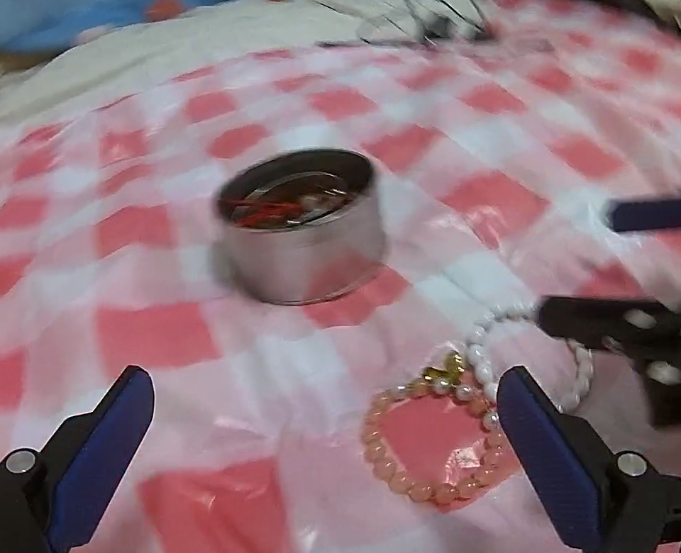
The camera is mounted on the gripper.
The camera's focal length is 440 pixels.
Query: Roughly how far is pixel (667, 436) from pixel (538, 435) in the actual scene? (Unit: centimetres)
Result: approx. 11.2 centimetres
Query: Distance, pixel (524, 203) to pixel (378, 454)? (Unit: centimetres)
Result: approx. 18.2 centimetres
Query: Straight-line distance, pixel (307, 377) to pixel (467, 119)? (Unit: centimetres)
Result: approx. 26.4 centimetres
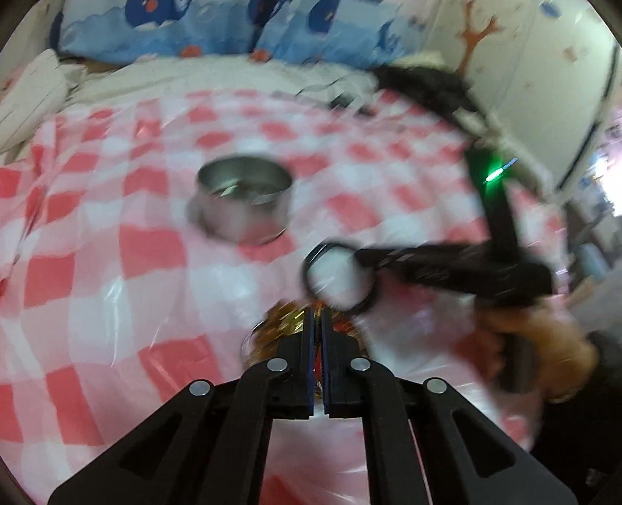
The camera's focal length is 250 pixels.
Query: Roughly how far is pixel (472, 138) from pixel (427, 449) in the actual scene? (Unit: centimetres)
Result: approx. 80.4 centimetres
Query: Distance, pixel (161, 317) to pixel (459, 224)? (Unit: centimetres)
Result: approx. 36.9 centimetres
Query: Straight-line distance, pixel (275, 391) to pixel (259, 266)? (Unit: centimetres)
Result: approx. 15.3 centimetres
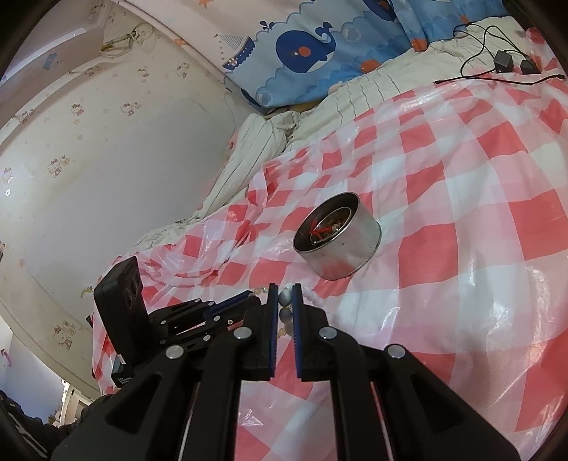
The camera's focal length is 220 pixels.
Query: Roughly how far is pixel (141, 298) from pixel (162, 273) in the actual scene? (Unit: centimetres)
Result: approx. 41.5 centimetres
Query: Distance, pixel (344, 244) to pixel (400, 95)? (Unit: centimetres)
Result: approx. 41.7 centimetres
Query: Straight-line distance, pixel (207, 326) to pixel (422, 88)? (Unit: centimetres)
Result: approx. 58.5 centimetres
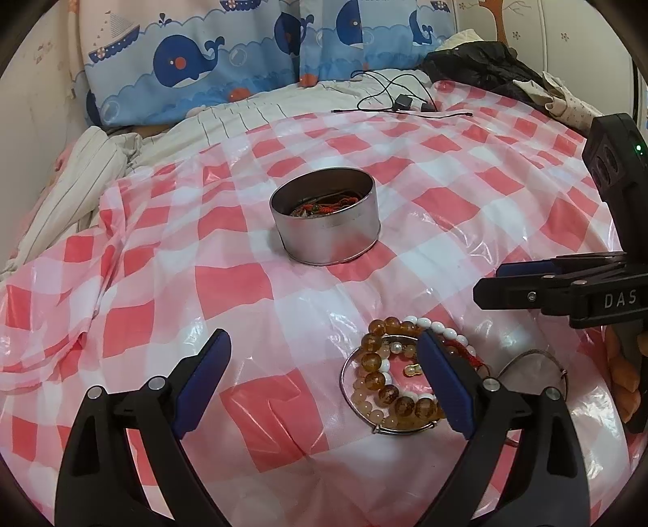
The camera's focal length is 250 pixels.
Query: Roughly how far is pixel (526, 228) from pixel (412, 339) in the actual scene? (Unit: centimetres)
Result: approx. 18.1 centimetres
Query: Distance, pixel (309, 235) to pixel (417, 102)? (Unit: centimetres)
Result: approx. 67.9 centimetres
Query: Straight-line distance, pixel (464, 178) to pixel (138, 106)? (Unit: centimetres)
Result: approx. 97.4 centimetres
